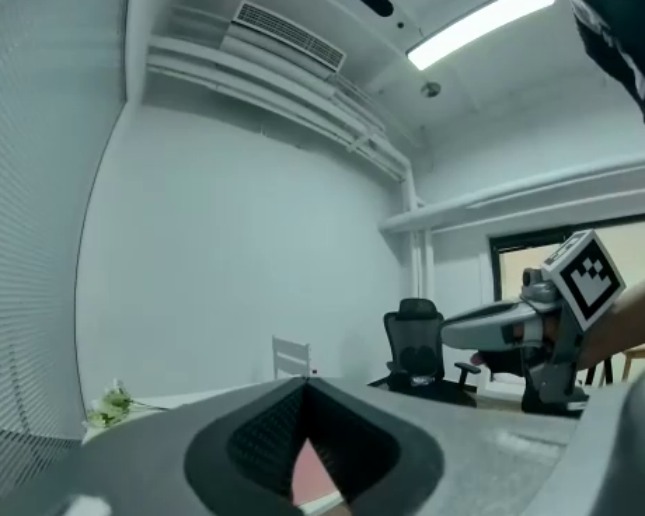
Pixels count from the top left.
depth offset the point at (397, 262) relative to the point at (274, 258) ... 1.2 metres.
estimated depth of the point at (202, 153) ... 1.4 metres.
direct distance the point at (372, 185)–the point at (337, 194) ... 0.8 metres.
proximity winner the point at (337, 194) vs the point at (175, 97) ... The point at (175, 97).
